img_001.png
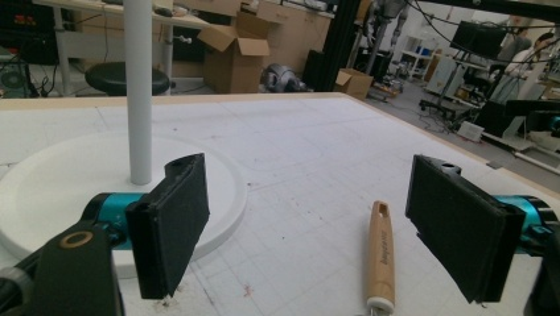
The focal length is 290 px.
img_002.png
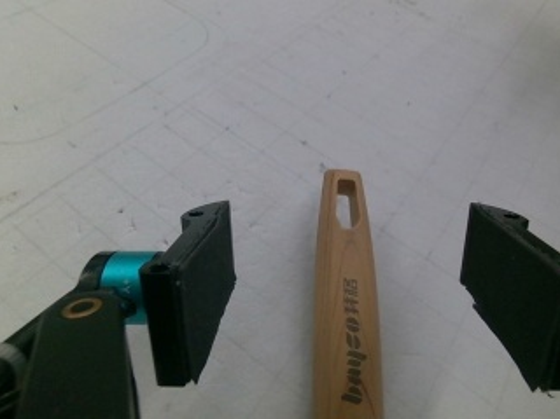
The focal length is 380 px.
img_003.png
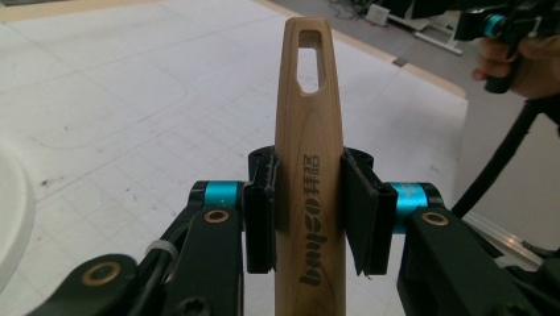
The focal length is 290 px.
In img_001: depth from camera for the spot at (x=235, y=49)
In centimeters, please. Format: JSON {"value_cm": 219.6}
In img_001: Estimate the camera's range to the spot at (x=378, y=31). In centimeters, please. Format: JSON {"value_cm": 340.5}
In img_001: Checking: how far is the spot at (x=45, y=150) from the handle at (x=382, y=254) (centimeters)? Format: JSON {"value_cm": 33.7}
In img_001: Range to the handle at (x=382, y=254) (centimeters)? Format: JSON {"value_cm": 24.4}
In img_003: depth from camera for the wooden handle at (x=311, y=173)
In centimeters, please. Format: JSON {"value_cm": 8.0}
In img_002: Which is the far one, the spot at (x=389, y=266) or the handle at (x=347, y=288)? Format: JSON {"value": "spot at (x=389, y=266)"}
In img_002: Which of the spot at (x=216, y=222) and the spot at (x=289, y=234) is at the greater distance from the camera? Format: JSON {"value": "spot at (x=289, y=234)"}
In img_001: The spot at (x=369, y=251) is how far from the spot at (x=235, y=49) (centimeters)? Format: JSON {"value_cm": 218.9}
